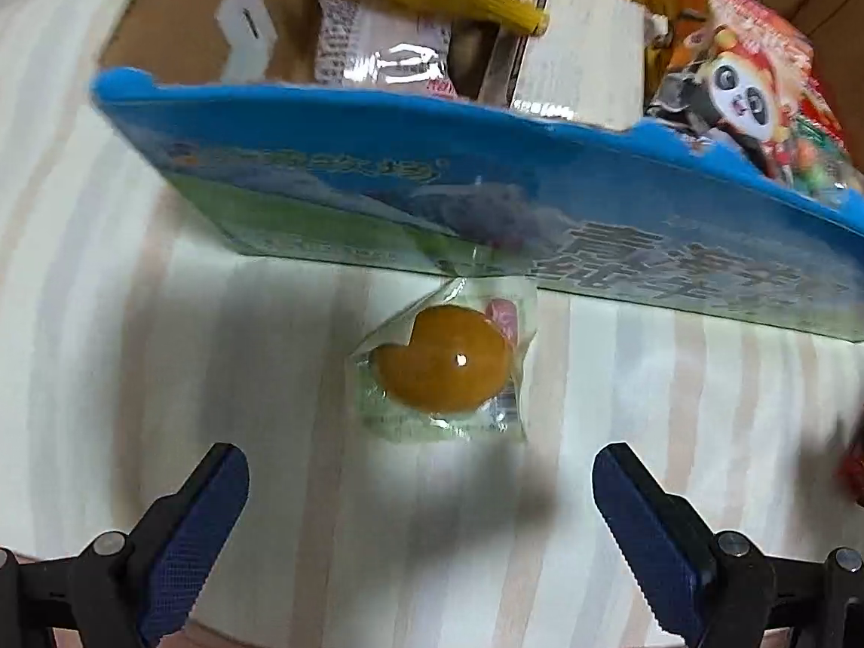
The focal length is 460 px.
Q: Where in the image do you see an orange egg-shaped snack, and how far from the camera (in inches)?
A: (442,370), 6 in
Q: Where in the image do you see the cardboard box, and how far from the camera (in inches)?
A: (491,181), 3 in
